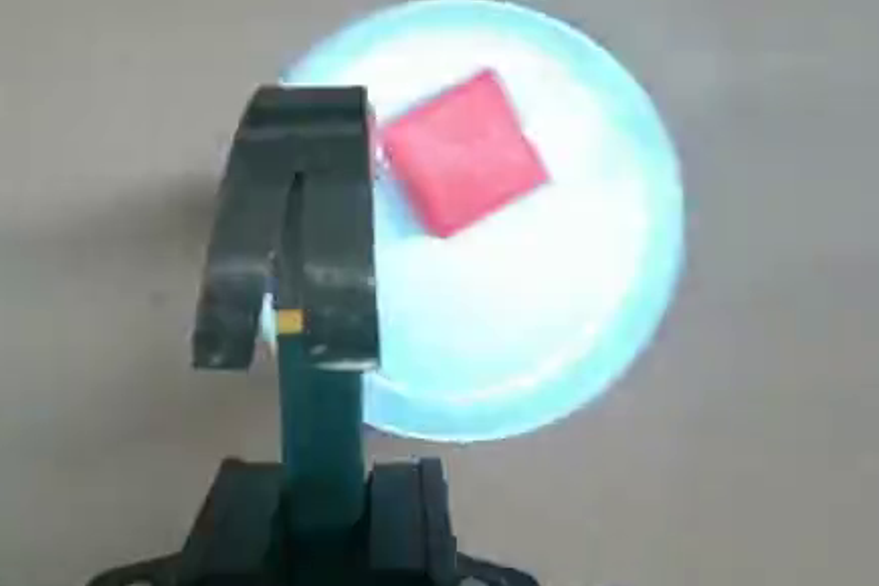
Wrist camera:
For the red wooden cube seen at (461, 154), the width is 5.0 cm.
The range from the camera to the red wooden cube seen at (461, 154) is 28.7 cm.
